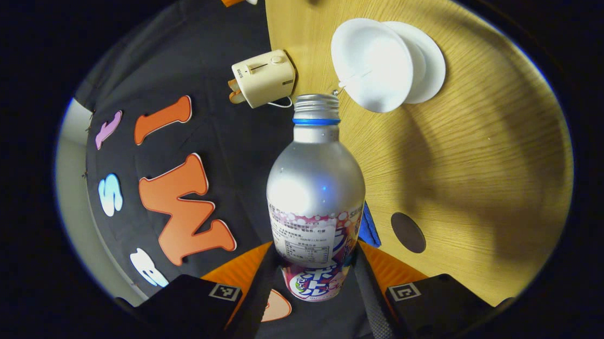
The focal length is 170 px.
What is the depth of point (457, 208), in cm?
12.4
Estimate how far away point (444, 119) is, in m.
0.10
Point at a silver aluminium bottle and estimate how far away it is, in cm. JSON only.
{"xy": [315, 186], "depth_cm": 8.2}
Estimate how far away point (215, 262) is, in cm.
38.9
